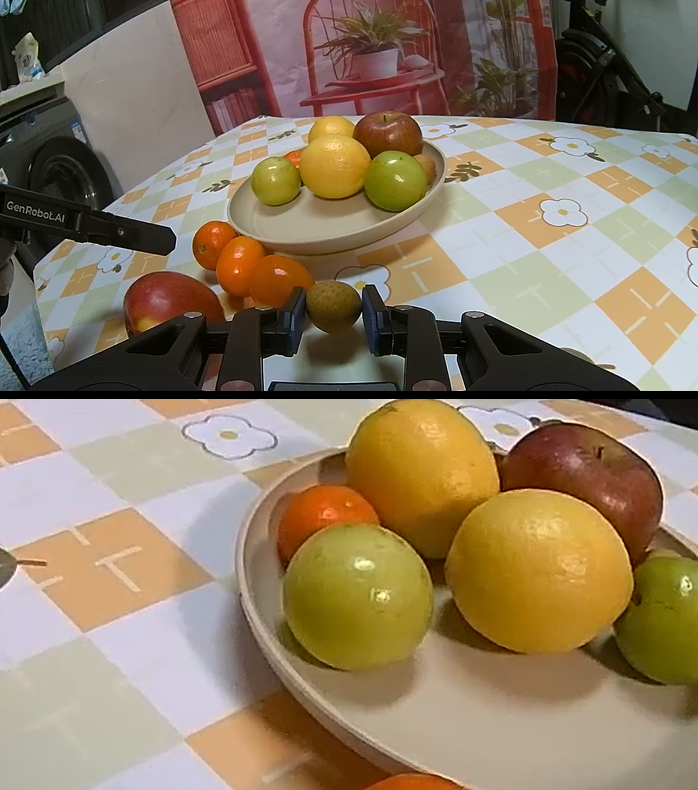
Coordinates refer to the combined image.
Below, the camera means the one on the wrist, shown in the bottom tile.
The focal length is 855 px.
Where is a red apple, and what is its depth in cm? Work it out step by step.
Location: (586, 473)
Edge pixels: (520, 440), (660, 524)
Apparent size = sqrt((660 - 520)**2 + (524 - 440)**2) = 163 px
Real size ~ 6.3 cm
Distance from the camera = focal length * real size / apparent size = 855 * 6.3 / 163 = 33.0 cm
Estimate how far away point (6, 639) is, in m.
0.252
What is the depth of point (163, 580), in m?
0.291
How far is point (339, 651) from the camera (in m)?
0.259
